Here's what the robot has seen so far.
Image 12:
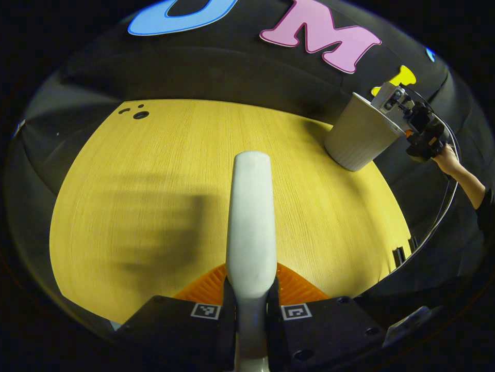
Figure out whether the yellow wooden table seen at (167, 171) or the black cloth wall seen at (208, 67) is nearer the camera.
yellow wooden table
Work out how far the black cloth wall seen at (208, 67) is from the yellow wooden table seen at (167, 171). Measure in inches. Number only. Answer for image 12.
16.3
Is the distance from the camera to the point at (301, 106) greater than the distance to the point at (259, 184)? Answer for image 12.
yes
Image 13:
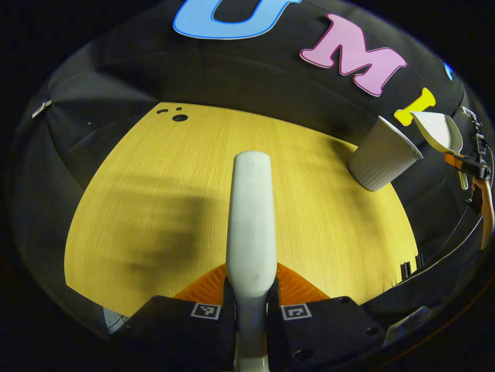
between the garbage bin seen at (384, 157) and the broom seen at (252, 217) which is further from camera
garbage bin
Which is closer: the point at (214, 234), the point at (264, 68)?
point at (214, 234)
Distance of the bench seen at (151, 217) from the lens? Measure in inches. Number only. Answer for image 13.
10.8
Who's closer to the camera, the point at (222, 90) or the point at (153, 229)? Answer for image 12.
point at (153, 229)
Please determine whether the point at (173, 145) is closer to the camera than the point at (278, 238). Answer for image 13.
no
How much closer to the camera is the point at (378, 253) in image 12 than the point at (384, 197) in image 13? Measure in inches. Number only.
7.0
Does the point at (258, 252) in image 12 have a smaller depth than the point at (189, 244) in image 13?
yes
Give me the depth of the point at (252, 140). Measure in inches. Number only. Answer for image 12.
17.8
